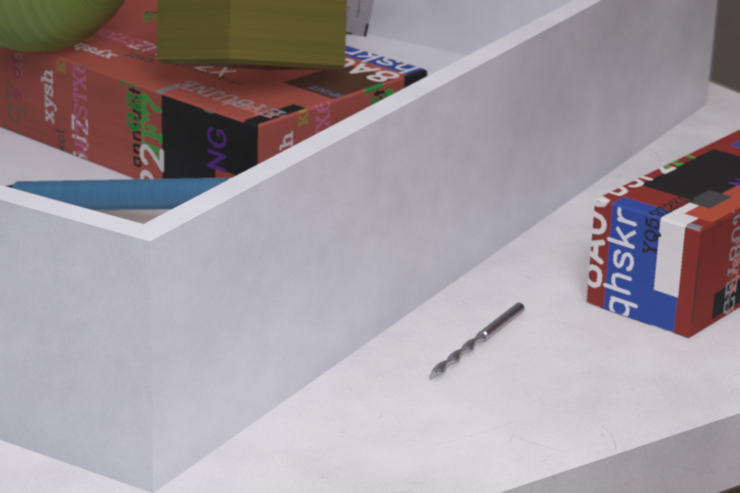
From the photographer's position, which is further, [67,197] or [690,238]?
[67,197]

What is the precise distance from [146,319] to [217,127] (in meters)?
0.197

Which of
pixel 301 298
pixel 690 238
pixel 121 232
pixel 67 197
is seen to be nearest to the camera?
pixel 121 232

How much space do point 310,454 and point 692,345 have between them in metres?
0.144

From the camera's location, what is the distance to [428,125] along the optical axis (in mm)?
642

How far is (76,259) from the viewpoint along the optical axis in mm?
535

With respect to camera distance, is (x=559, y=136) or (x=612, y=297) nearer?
(x=612, y=297)

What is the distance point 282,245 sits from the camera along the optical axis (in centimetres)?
57.9

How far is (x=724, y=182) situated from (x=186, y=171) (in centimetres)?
19.6

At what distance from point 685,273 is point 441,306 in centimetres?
8.2

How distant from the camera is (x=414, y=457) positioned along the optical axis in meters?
0.572

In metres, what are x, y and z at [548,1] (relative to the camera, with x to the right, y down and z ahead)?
(0.078, -0.108, 0.882)

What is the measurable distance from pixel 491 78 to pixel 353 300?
0.100 meters

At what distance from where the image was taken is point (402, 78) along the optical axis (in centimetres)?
75.7

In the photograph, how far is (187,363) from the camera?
1.802 feet

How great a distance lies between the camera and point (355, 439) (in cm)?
58.1

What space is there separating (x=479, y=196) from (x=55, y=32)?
0.176 meters

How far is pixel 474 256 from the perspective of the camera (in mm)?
696

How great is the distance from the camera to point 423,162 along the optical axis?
64.5 centimetres

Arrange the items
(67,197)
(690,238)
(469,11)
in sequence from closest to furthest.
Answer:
(690,238) < (67,197) < (469,11)

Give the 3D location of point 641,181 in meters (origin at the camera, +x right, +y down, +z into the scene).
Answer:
(0.091, -0.022, 0.672)

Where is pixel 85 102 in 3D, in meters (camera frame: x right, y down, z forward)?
(-0.108, -0.055, 0.763)

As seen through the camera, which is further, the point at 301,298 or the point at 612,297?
the point at 612,297
